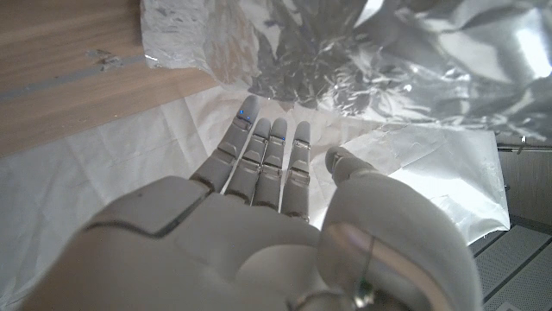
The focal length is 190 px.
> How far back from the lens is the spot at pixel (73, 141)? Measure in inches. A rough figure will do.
I'd estimate 16 in.
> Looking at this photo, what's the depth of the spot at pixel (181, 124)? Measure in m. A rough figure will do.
0.46 m from the camera.
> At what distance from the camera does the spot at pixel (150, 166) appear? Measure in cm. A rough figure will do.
About 45 cm.
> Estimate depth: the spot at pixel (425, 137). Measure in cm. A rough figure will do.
Maybe 59 cm.
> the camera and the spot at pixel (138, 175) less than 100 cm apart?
yep
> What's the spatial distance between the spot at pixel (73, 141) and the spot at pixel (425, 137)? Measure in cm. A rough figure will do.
91 cm or so.
